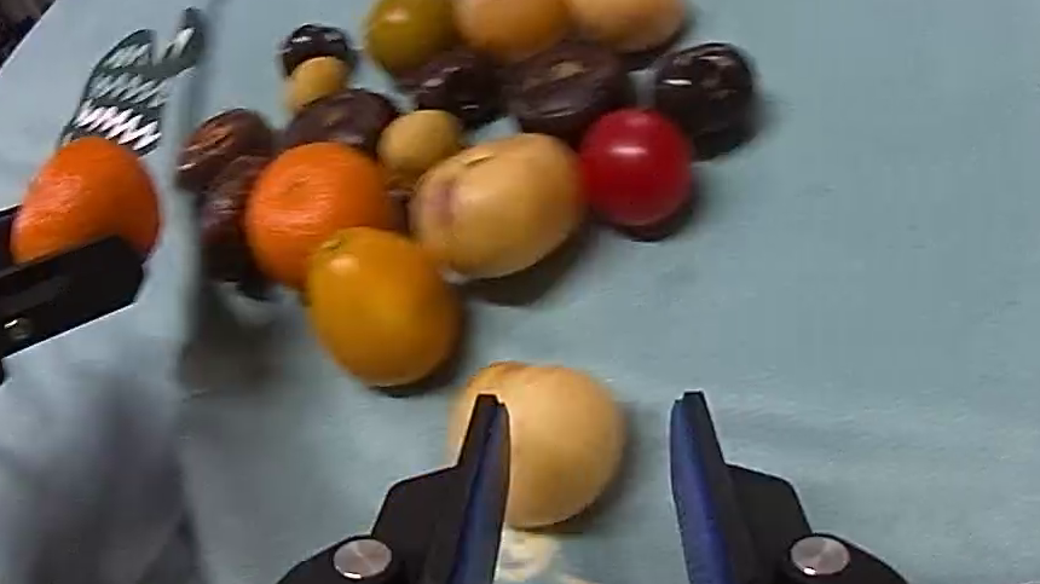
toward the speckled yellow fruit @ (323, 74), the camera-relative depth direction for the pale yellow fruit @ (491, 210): farther
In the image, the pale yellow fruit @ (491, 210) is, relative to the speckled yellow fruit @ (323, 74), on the right.
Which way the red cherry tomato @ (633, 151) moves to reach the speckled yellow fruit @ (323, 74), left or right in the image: left.
